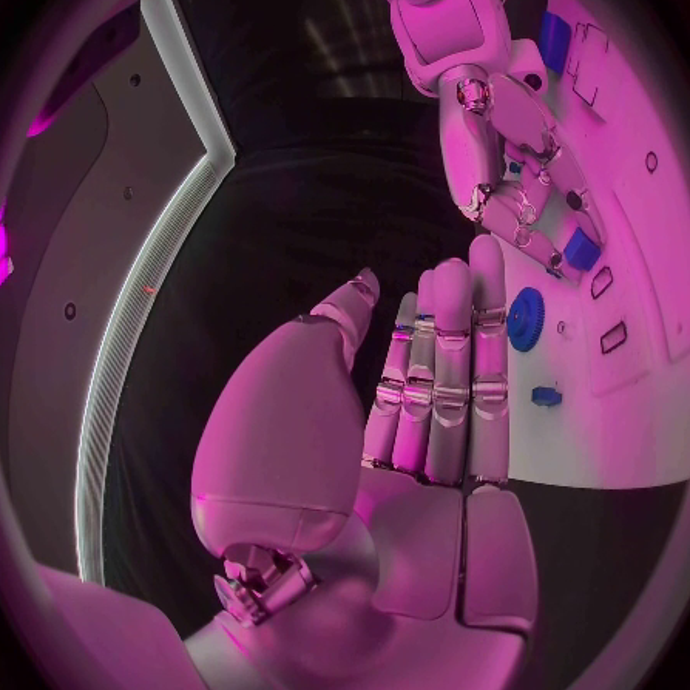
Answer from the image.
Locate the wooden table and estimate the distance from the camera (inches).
Not in view.

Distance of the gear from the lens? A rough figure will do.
7 in.

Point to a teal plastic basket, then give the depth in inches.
Not visible.

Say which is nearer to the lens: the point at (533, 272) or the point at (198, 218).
The point at (533, 272).

